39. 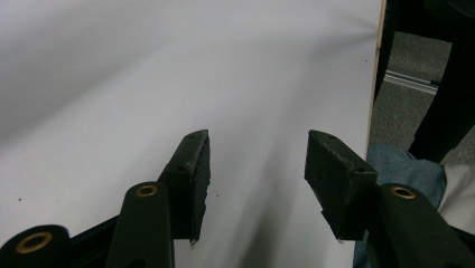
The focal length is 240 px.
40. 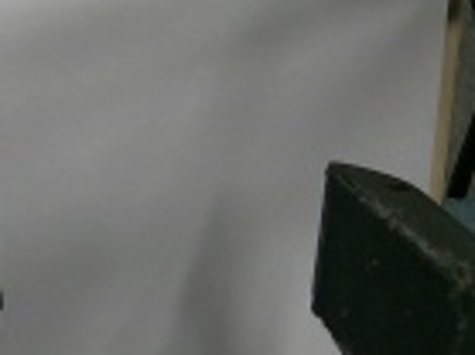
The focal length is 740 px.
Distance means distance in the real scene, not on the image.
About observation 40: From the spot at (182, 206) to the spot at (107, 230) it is 0.7 inches.
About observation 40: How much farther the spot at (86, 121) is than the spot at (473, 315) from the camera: 3.8 inches.
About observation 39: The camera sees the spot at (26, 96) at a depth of 7.1 inches.
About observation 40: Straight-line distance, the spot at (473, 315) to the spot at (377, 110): 4.5 inches.
